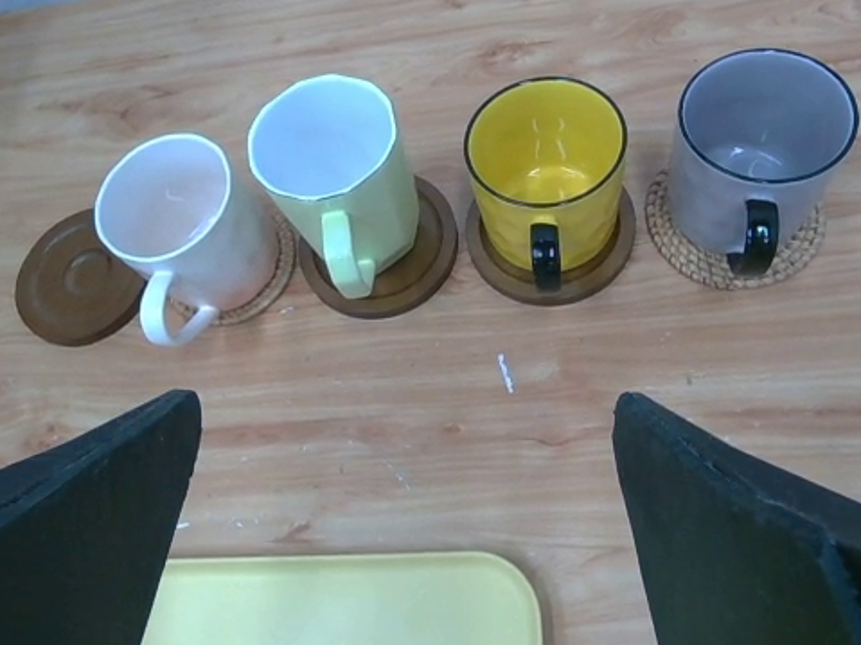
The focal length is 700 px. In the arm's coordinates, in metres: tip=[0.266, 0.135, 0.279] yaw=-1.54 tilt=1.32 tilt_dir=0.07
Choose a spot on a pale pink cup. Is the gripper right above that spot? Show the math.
Pale pink cup: at (171, 225)
Spot straight below the gripper: (508, 563)
Offset right in the picture ≈ -0.212 m
Offset up in the picture ≈ 0.216 m
Picture right, in the arm's axes = (cos(yaw), sin(yaw)) = (cos(-1.54), sin(-1.54)) = (0.031, -1.000)
Picture up, in the arm's axes = (-sin(yaw), cos(yaw)) = (1.000, 0.031)
Move = offset right * picture right + offset up * picture up = -0.212 * (0.031, -1.000) + 0.216 * (1.000, 0.031) = (0.209, 0.219) m
Goal = tip + move = (0.266, 0.135) + (0.209, 0.219) = (0.475, 0.354) m
Length of the move = sqrt(0.209^2 + 0.219^2) = 0.303 m
Lined up (within 0.02 m)? 0.303 >= 0.02, so no
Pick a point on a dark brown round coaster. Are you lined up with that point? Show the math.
Dark brown round coaster: at (417, 263)
Spot straight below the gripper: (508, 563)
Offset right in the picture ≈ -0.050 m
Offset up in the picture ≈ 0.188 m
Picture right, in the arm's axes = (cos(yaw), sin(yaw)) = (cos(-1.54), sin(-1.54)) = (0.031, -1.000)
Picture up, in the arm's axes = (-sin(yaw), cos(yaw)) = (1.000, 0.031)
Move = offset right * picture right + offset up * picture up = -0.050 * (0.031, -1.000) + 0.188 * (1.000, 0.031) = (0.186, 0.056) m
Goal = tip + move = (0.266, 0.135) + (0.186, 0.056) = (0.452, 0.191) m
Length of the move = sqrt(0.186^2 + 0.056^2) = 0.194 m
Lined up (within 0.02 m)? 0.194 >= 0.02, so no
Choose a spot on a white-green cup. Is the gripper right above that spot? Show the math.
White-green cup: at (328, 164)
Spot straight below the gripper: (508, 563)
Offset right in the picture ≈ -0.089 m
Offset up in the picture ≈ 0.219 m
Picture right, in the arm's axes = (cos(yaw), sin(yaw)) = (cos(-1.54), sin(-1.54)) = (0.031, -1.000)
Picture up, in the arm's axes = (-sin(yaw), cos(yaw)) = (1.000, 0.031)
Move = offset right * picture right + offset up * picture up = -0.089 * (0.031, -1.000) + 0.219 * (1.000, 0.031) = (0.216, 0.096) m
Goal = tip + move = (0.266, 0.135) + (0.216, 0.096) = (0.482, 0.231) m
Length of the move = sqrt(0.216^2 + 0.096^2) = 0.236 m
Lined up (within 0.02 m)? 0.236 >= 0.02, so no
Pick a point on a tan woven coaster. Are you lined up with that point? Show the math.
Tan woven coaster: at (694, 254)
Spot straight below the gripper: (508, 563)
Offset right in the picture ≈ 0.125 m
Offset up in the picture ≈ 0.179 m
Picture right, in the arm's axes = (cos(yaw), sin(yaw)) = (cos(-1.54), sin(-1.54)) = (0.031, -1.000)
Picture up, in the arm's axes = (-sin(yaw), cos(yaw)) = (1.000, 0.031)
Move = offset right * picture right + offset up * picture up = 0.125 * (0.031, -1.000) + 0.179 * (1.000, 0.031) = (0.183, -0.119) m
Goal = tip + move = (0.266, 0.135) + (0.183, -0.119) = (0.449, 0.016) m
Length of the move = sqrt(0.183^2 + (-0.119)^2) = 0.218 m
Lined up (within 0.02 m)? 0.218 >= 0.02, so no
